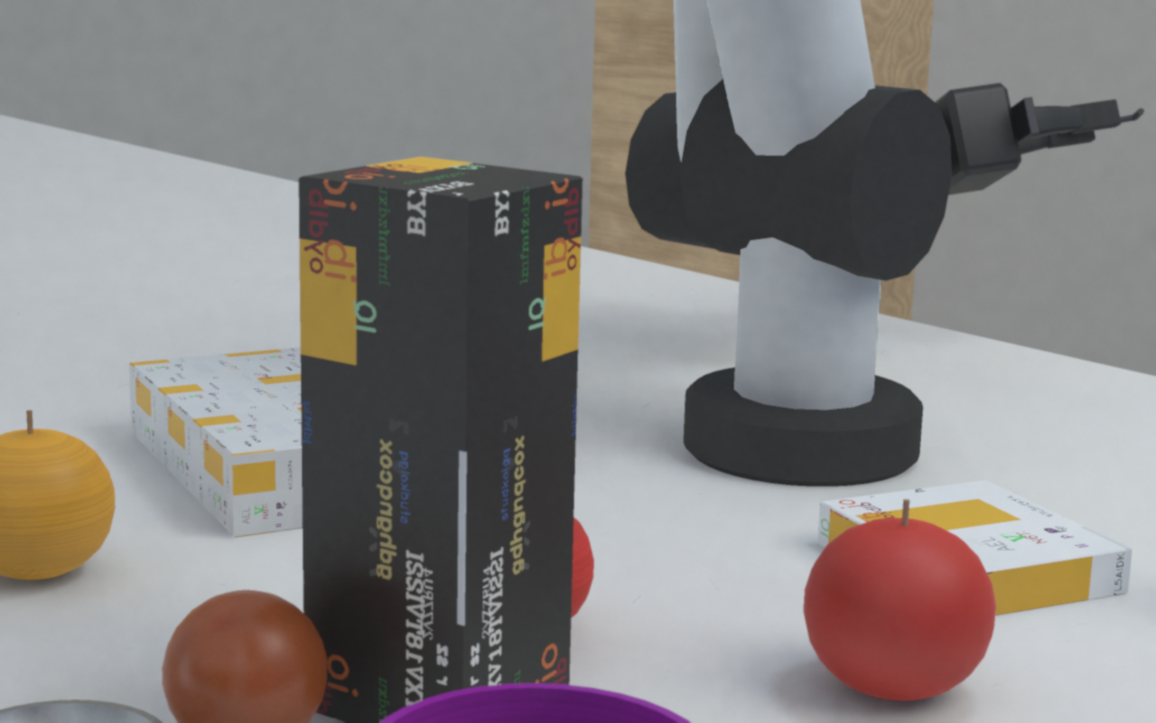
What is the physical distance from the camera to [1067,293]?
3.298 m

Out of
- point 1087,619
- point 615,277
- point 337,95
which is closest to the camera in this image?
point 1087,619

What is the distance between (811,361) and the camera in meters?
0.976

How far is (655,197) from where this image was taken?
1.186m

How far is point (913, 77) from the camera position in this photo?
2.341 m

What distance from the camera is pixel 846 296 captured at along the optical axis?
3.184ft

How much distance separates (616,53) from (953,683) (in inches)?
77.68

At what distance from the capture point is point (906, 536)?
69.6 cm

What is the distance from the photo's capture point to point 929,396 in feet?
3.775

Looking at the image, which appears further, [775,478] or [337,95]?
[337,95]

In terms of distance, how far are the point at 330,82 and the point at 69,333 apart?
2593 mm

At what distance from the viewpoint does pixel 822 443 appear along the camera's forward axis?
0.958 m

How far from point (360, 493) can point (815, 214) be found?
14.35 inches

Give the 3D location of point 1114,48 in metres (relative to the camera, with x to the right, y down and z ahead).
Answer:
(0.910, -0.532, 3.179)

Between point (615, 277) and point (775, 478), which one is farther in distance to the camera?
point (615, 277)

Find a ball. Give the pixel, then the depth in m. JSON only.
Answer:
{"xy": [245, 661], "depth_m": 0.625}

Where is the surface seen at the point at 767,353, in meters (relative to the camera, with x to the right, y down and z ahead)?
(0.099, -0.004, 0.983)

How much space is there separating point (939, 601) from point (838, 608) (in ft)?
0.121
